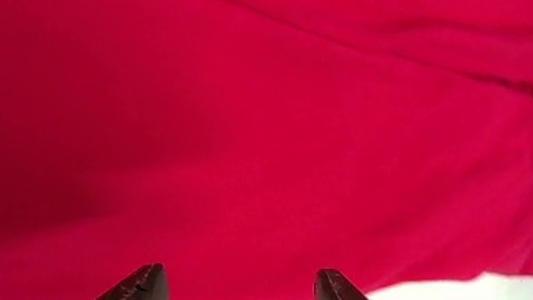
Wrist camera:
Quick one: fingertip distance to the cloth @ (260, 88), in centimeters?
7.0

